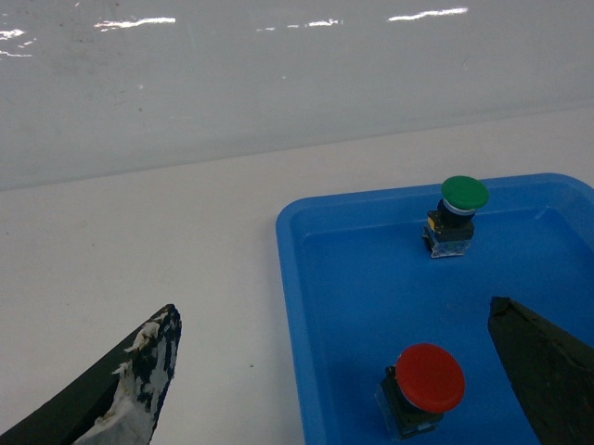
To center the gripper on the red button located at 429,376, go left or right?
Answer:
Right.
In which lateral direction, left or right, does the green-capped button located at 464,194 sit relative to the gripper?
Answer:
Right.
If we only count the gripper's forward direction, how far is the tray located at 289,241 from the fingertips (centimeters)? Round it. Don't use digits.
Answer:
Twenty-one centimetres.
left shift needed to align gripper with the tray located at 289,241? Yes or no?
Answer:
Yes.
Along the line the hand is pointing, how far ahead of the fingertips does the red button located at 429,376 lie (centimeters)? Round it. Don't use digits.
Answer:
Six centimetres.
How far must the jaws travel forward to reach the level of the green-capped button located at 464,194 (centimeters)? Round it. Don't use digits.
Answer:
Twenty centimetres.
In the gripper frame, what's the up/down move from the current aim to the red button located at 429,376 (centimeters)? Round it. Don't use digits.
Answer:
Down by ten centimetres.
